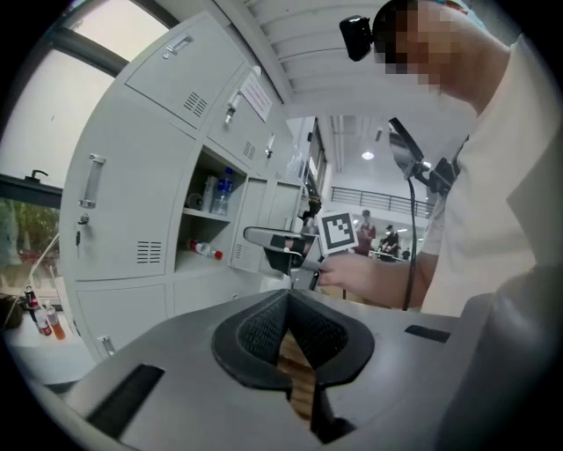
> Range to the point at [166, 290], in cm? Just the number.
31.2
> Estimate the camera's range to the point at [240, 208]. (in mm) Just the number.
571
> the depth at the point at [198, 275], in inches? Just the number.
16.6
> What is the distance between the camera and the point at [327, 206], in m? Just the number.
6.190
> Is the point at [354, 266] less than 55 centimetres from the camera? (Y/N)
Y
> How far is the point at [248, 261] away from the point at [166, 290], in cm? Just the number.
33.7
